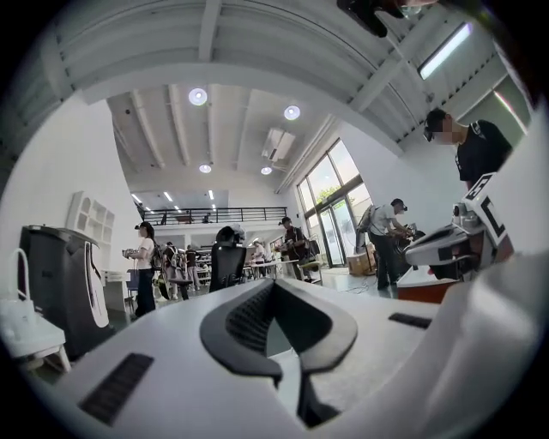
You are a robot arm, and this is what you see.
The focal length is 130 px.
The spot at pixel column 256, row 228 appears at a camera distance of 6.63 metres.
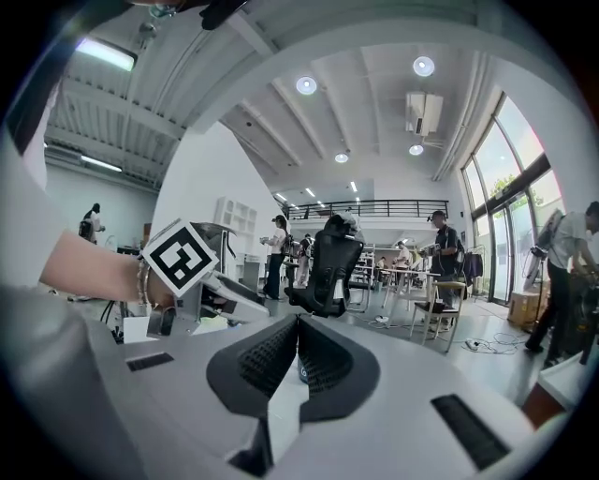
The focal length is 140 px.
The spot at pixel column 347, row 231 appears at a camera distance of 1.04 metres.
